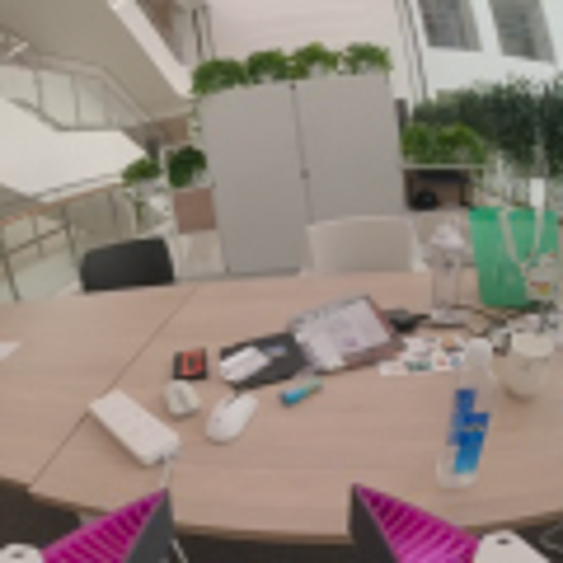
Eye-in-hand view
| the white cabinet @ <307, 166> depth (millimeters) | 3199 |
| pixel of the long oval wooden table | <16, 387> |
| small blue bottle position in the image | <466, 424> |
